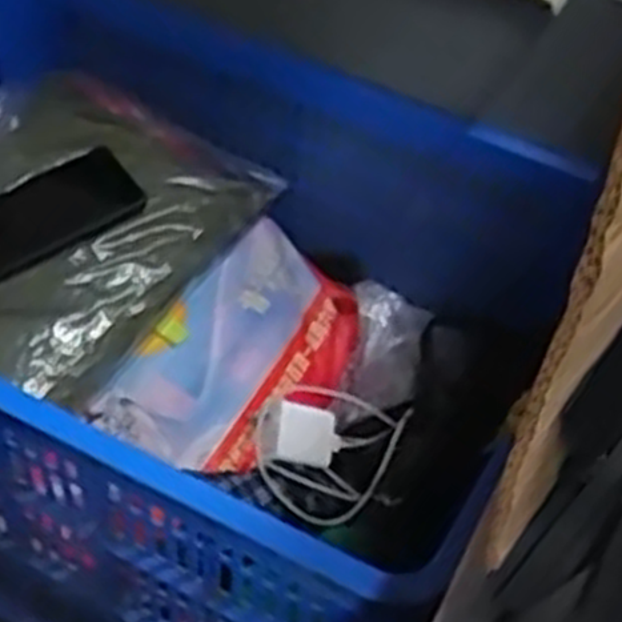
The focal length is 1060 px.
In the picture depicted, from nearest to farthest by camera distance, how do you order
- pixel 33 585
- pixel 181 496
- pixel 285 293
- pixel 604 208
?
pixel 604 208 < pixel 181 496 < pixel 33 585 < pixel 285 293

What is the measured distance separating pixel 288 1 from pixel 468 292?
28.4 centimetres

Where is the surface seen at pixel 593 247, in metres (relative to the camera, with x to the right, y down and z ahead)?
(0.069, -0.016, 0.261)

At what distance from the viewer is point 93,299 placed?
2.718 feet

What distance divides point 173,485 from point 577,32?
1.325 ft

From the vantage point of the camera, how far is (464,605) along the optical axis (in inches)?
14.67

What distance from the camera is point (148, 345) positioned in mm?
866

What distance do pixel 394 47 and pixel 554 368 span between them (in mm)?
554

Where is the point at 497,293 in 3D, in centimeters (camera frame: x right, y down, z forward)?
(15.8, -1.5, 90.5)

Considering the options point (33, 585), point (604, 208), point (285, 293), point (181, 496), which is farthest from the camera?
point (285, 293)

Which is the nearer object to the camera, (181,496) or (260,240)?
(181,496)

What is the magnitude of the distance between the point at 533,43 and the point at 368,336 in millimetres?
304

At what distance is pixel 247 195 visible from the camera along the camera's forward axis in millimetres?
906

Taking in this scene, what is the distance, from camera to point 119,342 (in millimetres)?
824

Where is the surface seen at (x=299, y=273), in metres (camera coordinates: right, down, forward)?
(-0.011, -0.033, 0.937)

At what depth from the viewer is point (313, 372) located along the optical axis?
0.882 metres

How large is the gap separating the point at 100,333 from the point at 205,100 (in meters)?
0.233

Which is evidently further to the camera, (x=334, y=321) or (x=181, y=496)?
(x=334, y=321)

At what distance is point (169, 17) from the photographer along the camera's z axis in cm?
93.7

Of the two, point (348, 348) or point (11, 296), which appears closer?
point (11, 296)

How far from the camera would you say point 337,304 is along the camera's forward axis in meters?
0.935

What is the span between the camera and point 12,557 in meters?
0.787

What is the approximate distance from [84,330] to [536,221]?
0.364 meters
